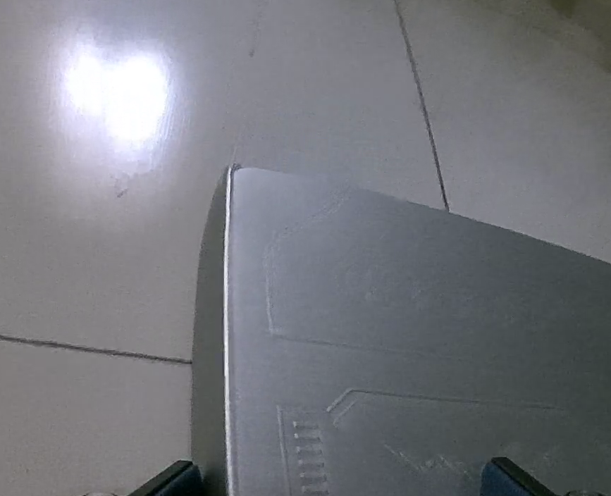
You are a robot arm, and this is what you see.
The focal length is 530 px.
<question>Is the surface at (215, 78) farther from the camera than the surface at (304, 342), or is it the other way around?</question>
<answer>surface at (215, 78)</answer>
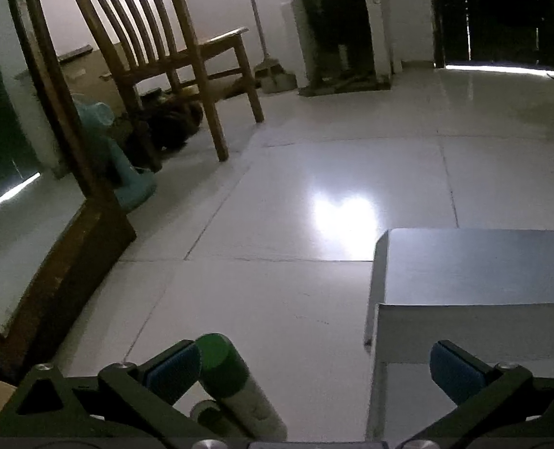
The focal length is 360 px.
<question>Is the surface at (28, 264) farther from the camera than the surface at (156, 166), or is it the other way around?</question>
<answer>surface at (156, 166)</answer>
